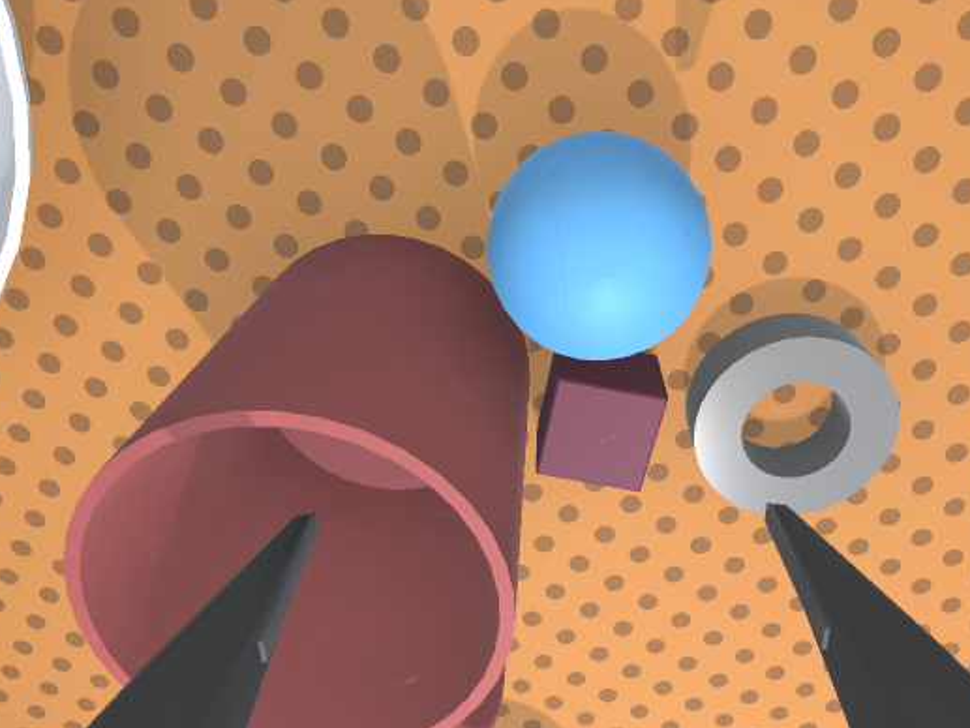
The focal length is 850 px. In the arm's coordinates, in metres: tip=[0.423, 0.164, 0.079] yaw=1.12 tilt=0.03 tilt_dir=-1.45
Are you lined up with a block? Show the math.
Block: at (601, 419)
Going straight down, the gripper lands at: (546, 319)
Gap right in the image: about 0.015 m
Gap up in the image: about -0.018 m
Image right, in the arm's axes = (cos(yaw), sin(yaw)) = (cos(1.12), sin(1.12)) = (0.436, 0.900)
Image up, in the arm's axes = (-sin(yaw), cos(yaw)) = (-0.900, 0.436)
Move = gap right * image right + gap up * image up = 0.015 * (0.436, 0.900) + (-0.018) * (-0.900, 0.436) = (0.023, 0.006) m
Target = tip + move = (0.423, 0.164) + (0.023, 0.006) = (0.446, 0.170) m
Length of the move = sqrt(0.023^2 + 0.006^2) = 0.024 m
Lined up (within 0.02 m)? 0.024 >= 0.02, so no
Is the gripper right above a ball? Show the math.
Ball: at (599, 244)
Going straight down, the gripper lands at: (546, 319)
Gap right in the image: about 0.014 m
Gap up in the image: about 0.038 m
Image right, in the arm's axes = (cos(yaw), sin(yaw)) = (cos(1.12), sin(1.12)) = (0.436, 0.900)
Image up, in the arm's axes = (-sin(yaw), cos(yaw)) = (-0.900, 0.436)
Move = gap right * image right + gap up * image up = 0.014 * (0.436, 0.900) + 0.038 * (-0.900, 0.436) = (-0.028, 0.029) m
Target = tip + move = (0.423, 0.164) + (-0.028, 0.029) = (0.395, 0.193) m
Length of the move = sqrt((-0.028)^2 + 0.029^2) = 0.040 m
Lined up (within 0.02 m)? 0.040 >= 0.02, so no
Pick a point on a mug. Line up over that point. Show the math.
Mug: at (385, 539)
Going straight down, the gripper lands at: (546, 319)
Gap right in the image: about -0.049 m
Gap up in the image: about -0.058 m
Image right, in the arm's axes = (cos(yaw), sin(yaw)) = (cos(1.12), sin(1.12)) = (0.436, 0.900)
Image up, in the arm's axes = (-sin(yaw), cos(yaw)) = (-0.900, 0.436)
Move = gap right * image right + gap up * image up = -0.049 * (0.436, 0.900) + (-0.058) * (-0.900, 0.436) = (0.031, -0.069) m
Target = tip + move = (0.423, 0.164) + (0.031, -0.069) = (0.454, 0.095) m
Length of the move = sqrt(0.031^2 + (-0.069)^2) = 0.076 m
Lined up already (within 0.02 m)? 0.076 >= 0.02, so no
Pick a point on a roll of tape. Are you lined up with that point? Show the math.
Roll of tape: at (811, 458)
Going straight down, the gripper lands at: (546, 319)
Gap right in the image: about 0.082 m
Gap up in the image: about -0.044 m
Image right, in the arm's axes = (cos(yaw), sin(yaw)) = (cos(1.12), sin(1.12)) = (0.436, 0.900)
Image up, in the arm's axes = (-sin(yaw), cos(yaw)) = (-0.900, 0.436)
Move = gap right * image right + gap up * image up = 0.082 * (0.436, 0.900) + (-0.044) * (-0.900, 0.436) = (0.075, 0.055) m
Target = tip + move = (0.423, 0.164) + (0.075, 0.055) = (0.498, 0.219) m
Length of the move = sqrt(0.075^2 + 0.055^2) = 0.093 m
Lined up (within 0.02 m)? 0.093 >= 0.02, so no
